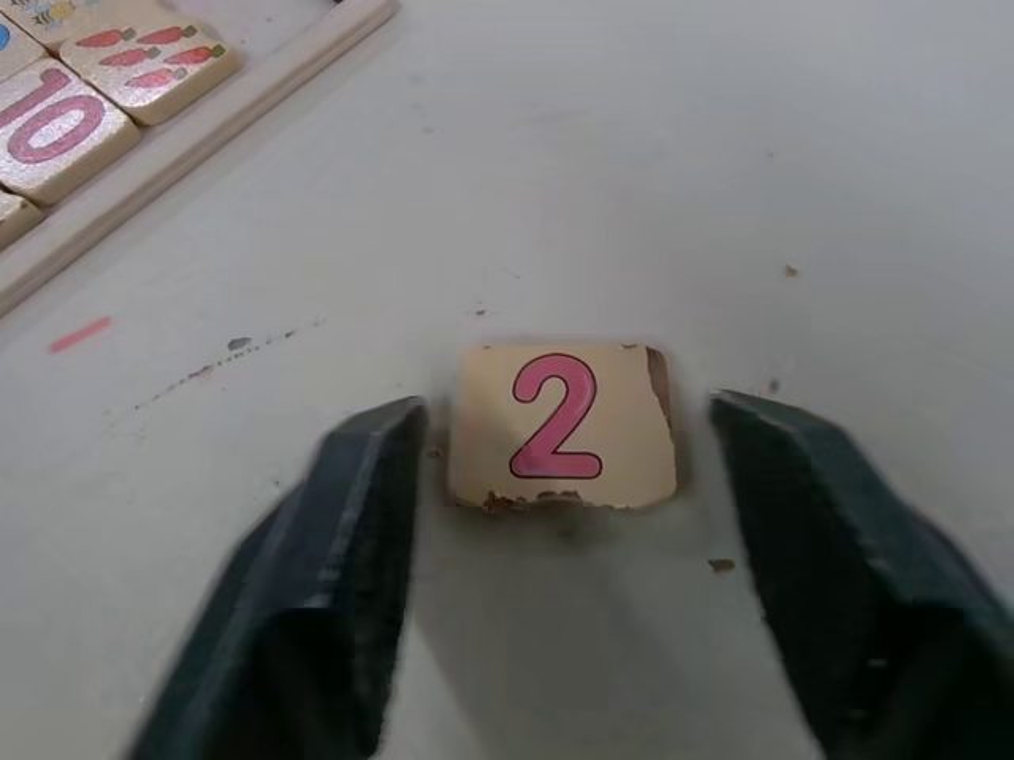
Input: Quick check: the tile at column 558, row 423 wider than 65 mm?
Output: no
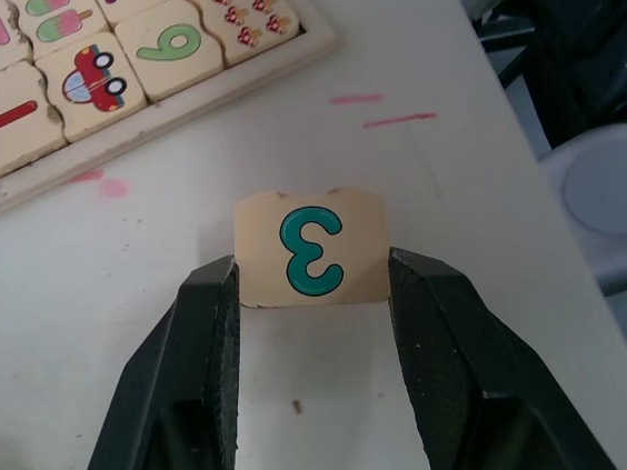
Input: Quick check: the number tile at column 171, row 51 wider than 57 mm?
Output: no
